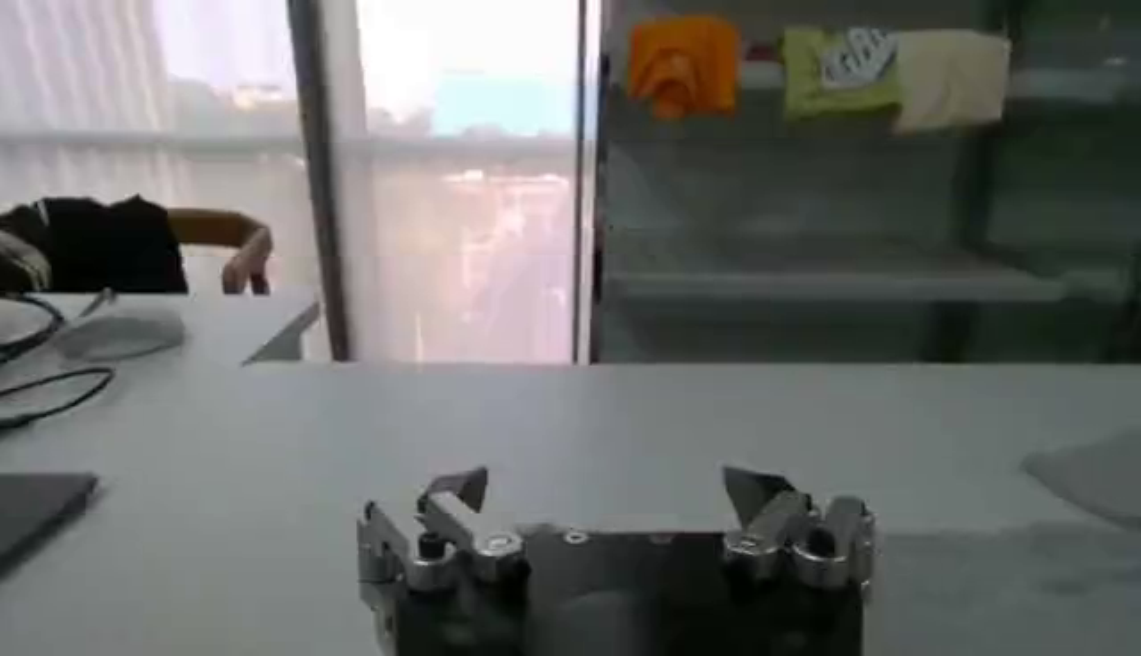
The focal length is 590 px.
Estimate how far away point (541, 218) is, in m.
1.606
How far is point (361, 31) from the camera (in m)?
1.471
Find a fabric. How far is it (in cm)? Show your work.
Position in the image: (683, 49)
Edges: (630, 67), (737, 67)
Size in the image = 737 - 630 = 107 px
Real size ≈ 17.4 cm
Distance from the camera = focal length × real size / size in the image = 590 × 17.4 / 107 = 95.9 cm
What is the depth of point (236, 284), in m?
1.145
